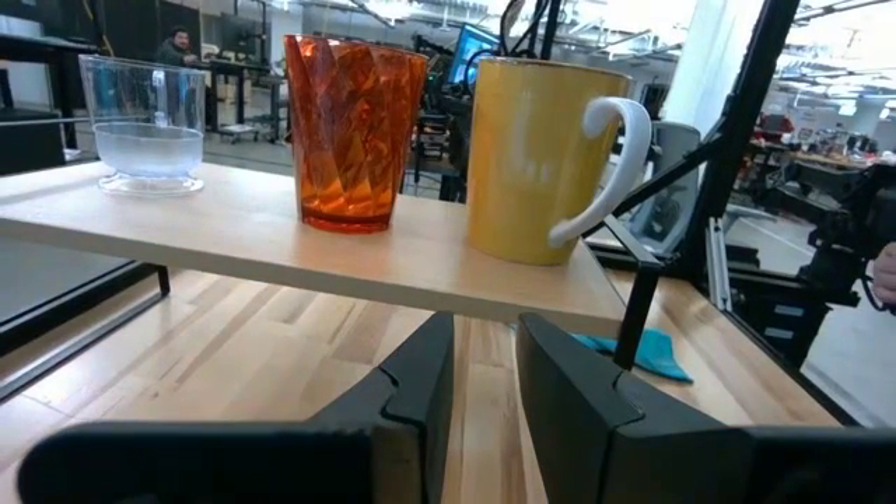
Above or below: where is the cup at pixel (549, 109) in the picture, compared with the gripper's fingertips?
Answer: above
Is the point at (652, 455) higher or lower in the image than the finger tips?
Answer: lower
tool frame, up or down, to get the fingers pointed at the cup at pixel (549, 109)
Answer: up
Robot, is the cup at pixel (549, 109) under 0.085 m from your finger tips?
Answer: no
